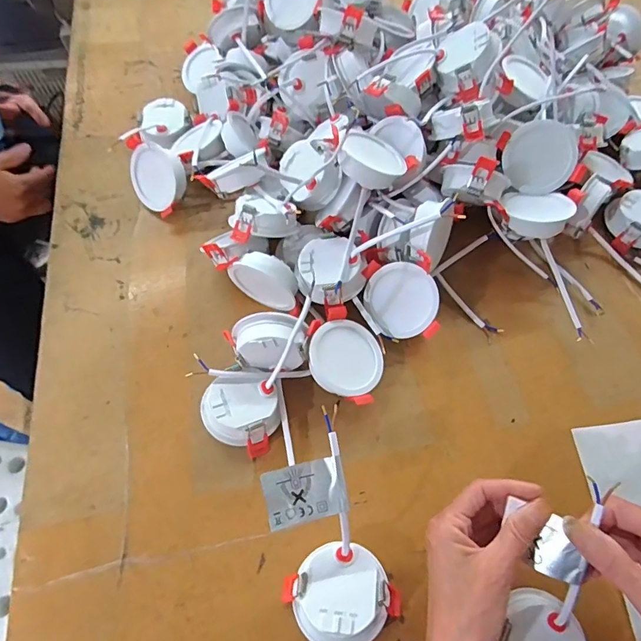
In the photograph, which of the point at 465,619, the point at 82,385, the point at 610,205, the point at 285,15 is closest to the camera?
the point at 465,619

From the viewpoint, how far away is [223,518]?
15.28 inches

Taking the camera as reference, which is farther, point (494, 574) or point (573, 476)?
point (573, 476)

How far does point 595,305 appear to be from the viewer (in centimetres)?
45.8

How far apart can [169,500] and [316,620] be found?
15.7 centimetres

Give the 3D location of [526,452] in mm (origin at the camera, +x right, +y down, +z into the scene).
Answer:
(187, 119, 398)

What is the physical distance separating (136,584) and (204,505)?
7.3 cm

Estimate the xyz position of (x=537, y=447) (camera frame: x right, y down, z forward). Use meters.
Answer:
(0.198, 0.115, 0.400)

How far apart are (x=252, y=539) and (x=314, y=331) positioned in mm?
182

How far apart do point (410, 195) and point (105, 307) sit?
0.344 meters

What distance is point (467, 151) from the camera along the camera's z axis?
0.458 metres

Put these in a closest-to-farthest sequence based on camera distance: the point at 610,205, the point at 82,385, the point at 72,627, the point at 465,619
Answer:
the point at 465,619, the point at 72,627, the point at 82,385, the point at 610,205

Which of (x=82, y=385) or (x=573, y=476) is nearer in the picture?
(x=573, y=476)

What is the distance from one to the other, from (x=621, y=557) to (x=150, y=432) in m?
0.377

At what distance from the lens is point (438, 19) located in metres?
0.523

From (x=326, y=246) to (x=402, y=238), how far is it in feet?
0.246

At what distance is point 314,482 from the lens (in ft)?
1.084

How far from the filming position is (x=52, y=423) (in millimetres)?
431

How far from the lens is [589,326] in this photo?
0.453m

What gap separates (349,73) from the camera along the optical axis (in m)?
0.490

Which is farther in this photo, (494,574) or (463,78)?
(463,78)

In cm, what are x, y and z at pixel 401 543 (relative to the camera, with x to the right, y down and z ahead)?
(6.8, 18.4, 36.9)

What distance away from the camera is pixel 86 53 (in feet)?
2.286
